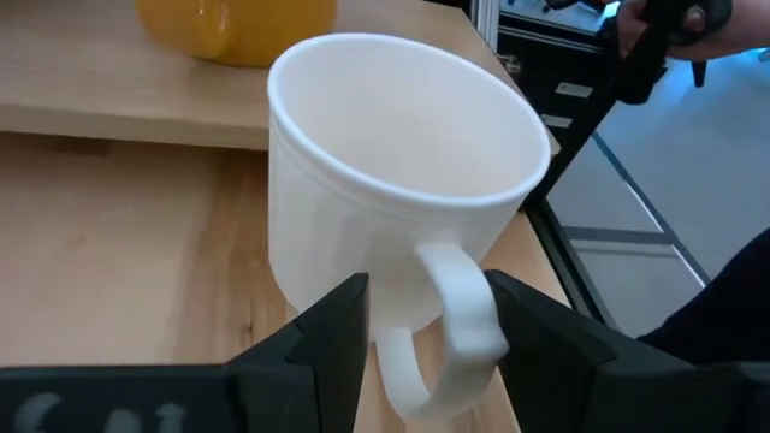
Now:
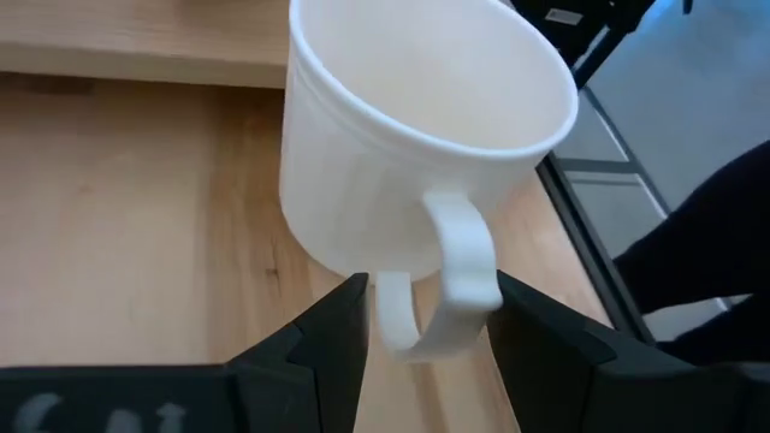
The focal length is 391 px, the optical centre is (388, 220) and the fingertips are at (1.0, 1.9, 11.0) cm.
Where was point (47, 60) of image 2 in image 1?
[60, 122]
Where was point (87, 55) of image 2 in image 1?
[96, 118]
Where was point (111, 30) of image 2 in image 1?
[123, 97]
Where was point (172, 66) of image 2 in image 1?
[177, 130]
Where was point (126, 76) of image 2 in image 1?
[130, 136]
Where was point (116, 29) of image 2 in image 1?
[127, 96]
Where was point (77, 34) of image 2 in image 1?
[93, 100]
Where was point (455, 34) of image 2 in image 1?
[431, 97]
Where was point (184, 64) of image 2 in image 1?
[189, 127]
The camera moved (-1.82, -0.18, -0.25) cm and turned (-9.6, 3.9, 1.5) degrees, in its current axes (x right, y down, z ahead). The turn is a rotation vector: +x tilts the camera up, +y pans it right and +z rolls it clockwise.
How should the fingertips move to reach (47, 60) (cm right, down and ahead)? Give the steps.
Same point in image 1: (60, 122)
Lens distortion: small
Without the rotation = (60, 122) rotated by (9.6, -3.9, -1.5) degrees = (-14, 50)
Parallax in x = -14 − 47 = -61 px
Pixels from centre = -14 − 388 = -402 px
Depth = (focal length × move right − pixels from centre × move ahead) ÷ parallax = (391 × (-1.82) − (-402) × (-0.25)) ÷ (-61) = (-711.62 − 100.5) ÷ (-61) = -812.12 ÷ (-61) = 13.3 cm
Right of the camera ≈ -11.8 cm
Down from the camera ≈ -5.5 cm
Offset = (right, down, depth) − fingertips = (-11.8, -5.5, 13.3) − (1.0, 1.9, 11.0) = (-12.8, -7.4, 2.3) cm
Between the fingers? no
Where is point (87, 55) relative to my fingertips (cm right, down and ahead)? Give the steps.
Same point in image 1: (96, 118)
Lens distortion: small
Without the rotation = (96, 118) rotated by (9.6, -3.9, -1.5) degrees = (28, 45)
Parallax in x = 28 − 87 = -59 px
Pixels from centre = 28 − 388 = -360 px
Depth = (focal length × move right − pixels from centre × move ahead) ÷ parallax = (391 × (-1.82) − (-360) × (-0.25)) ÷ (-59) = (-711.62 − 90) ÷ (-59) = -801.62 ÷ (-59) = 13.6 cm
Right of the camera ≈ -10.7 cm
Down from the camera ≈ -5.8 cm
Offset = (right, down, depth) − fingertips = (-10.7, -5.8, 13.6) − (1.0, 1.9, 11.0) = (-11.7, -7.7, 2.6) cm
Between the fingers? no
